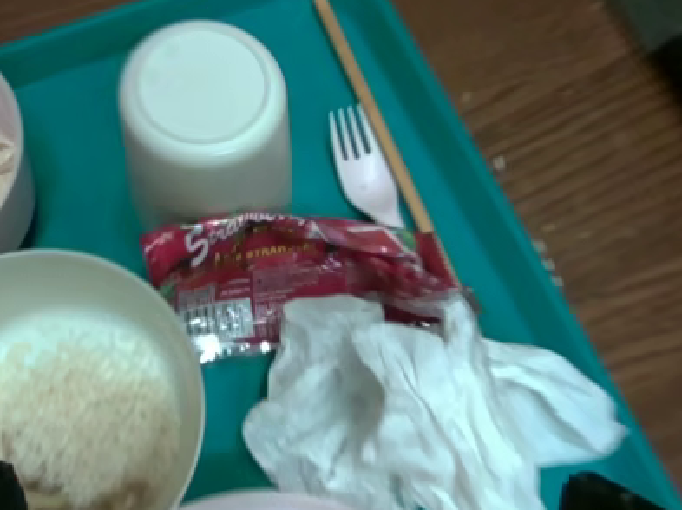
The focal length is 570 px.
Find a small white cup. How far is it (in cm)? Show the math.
Position in the image: (205, 91)
Endpoints: (192, 22), (218, 214)
Size in the image = √((218 - 192)² + (214 - 22)²) = 194 px
Actual size ≈ 6.7 cm
Distance from the camera = focal length · actual size / size in the image = 570 · 6.7 / 194 = 19.7 cm
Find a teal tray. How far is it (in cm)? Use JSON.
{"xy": [61, 66], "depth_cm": 27.8}
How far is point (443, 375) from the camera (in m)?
0.22
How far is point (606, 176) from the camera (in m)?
0.30
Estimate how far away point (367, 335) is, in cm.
22.2
